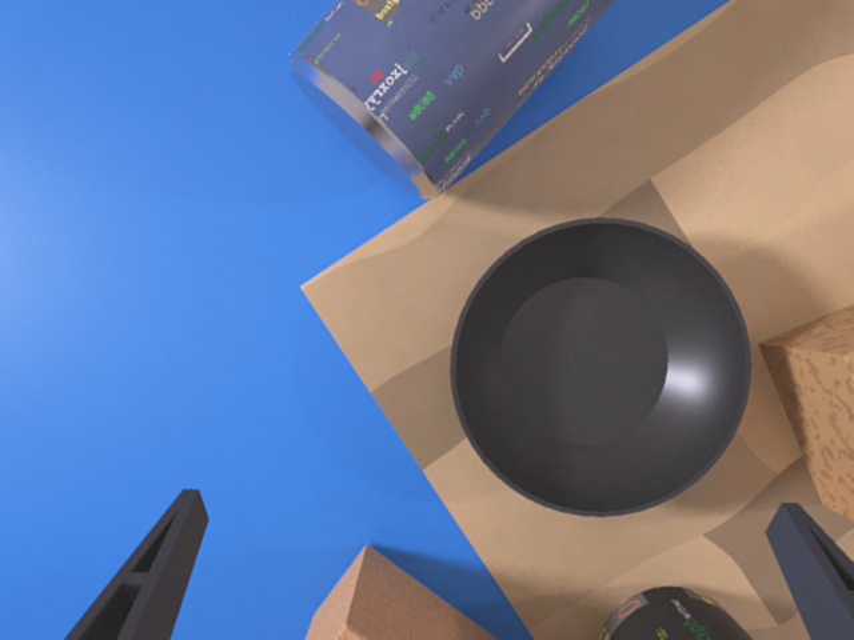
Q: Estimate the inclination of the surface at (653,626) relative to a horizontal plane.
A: Around 90 deg
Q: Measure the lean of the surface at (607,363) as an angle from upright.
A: Around 90 deg
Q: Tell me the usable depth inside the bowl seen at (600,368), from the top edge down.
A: Around 0.026 m
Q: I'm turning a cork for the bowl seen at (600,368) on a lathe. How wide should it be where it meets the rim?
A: Around 0.113 m
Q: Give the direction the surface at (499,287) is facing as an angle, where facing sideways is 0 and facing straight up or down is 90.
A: Around 39 deg
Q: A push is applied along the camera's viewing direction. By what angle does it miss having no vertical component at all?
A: Around 88 deg
